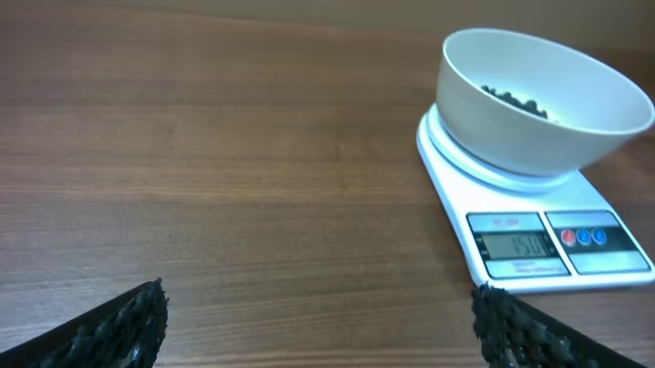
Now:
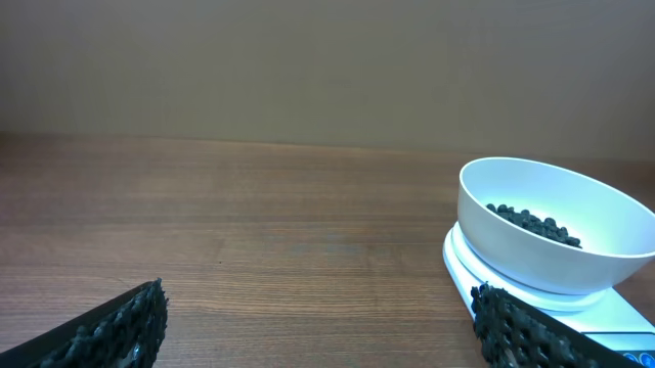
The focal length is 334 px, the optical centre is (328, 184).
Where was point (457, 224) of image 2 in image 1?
[435, 108]
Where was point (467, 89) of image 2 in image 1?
out of view
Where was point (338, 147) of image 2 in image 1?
[306, 24]
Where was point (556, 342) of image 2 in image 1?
on the gripper
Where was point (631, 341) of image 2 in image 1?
[590, 219]
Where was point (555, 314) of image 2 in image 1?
[523, 195]
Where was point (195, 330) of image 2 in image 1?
[146, 218]
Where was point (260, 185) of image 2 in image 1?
[215, 65]
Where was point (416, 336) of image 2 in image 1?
[382, 219]
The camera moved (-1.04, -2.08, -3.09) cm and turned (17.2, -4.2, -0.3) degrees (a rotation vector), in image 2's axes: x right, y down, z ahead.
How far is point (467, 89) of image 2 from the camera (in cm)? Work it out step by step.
Match in image 1: out of view, so can't triangulate
Depth ≈ 59.5 cm
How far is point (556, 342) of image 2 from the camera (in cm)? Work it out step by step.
Match in image 1: it moves with the camera, so can't triangulate
Depth ≈ 6.7 cm
